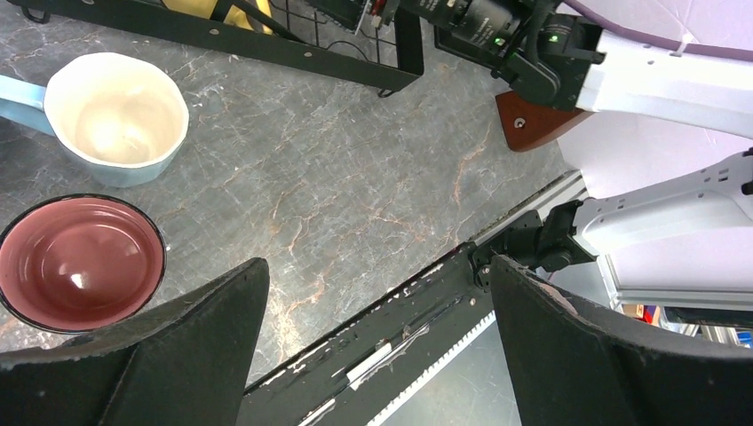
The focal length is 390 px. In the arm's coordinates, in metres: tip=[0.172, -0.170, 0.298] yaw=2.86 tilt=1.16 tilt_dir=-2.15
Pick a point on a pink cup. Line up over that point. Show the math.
Pink cup: at (79, 264)
Going straight down, the gripper lands at: (220, 278)
Offset right in the picture ≈ -0.115 m
Offset up in the picture ≈ 0.010 m
Picture right, in the arm's axes = (cos(yaw), sin(yaw)) = (cos(2.86), sin(2.86)) = (-0.961, 0.278)
Picture up, in the arm's axes = (-sin(yaw), cos(yaw)) = (-0.278, -0.961)
Move = offset right × picture right + offset up × picture up = -0.115 × (-0.961, 0.278) + 0.010 × (-0.278, -0.961) = (0.108, -0.042) m
New position = tip + move = (0.172, -0.170) + (0.108, -0.042) = (0.280, -0.212) m
Distance to move = √(0.108² + (-0.042)²) = 0.116 m
Lined up before the move (within 0.02 m)? 0.116 ≥ 0.02, so no
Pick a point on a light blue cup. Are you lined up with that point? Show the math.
Light blue cup: at (114, 120)
Going straight down, the gripper lands at: (220, 278)
Offset right in the picture ≈ -0.103 m
Offset up in the picture ≈ 0.139 m
Picture right, in the arm's axes = (cos(yaw), sin(yaw)) = (cos(2.86), sin(2.86)) = (-0.961, 0.278)
Picture up, in the arm's axes = (-sin(yaw), cos(yaw)) = (-0.278, -0.961)
Move = offset right × picture right + offset up × picture up = -0.103 × (-0.961, 0.278) + 0.139 × (-0.278, -0.961) = (0.060, -0.162) m
New position = tip + move = (0.172, -0.170) + (0.060, -0.162) = (0.232, -0.332) m
Distance to move = √(0.060² + (-0.162)²) = 0.173 m
Lined up (within 0.02 m)? 0.173 ≥ 0.02, so no
